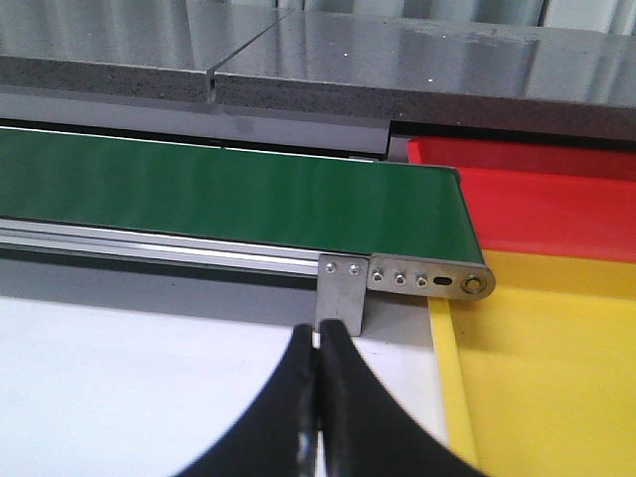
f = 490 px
| depth to point 204,258 (centimeters) | 33.5 |
| point 159,205 distance to camera (centimeters) | 36.4 |
| distant one of point 416,193, point 359,255 | point 416,193 |
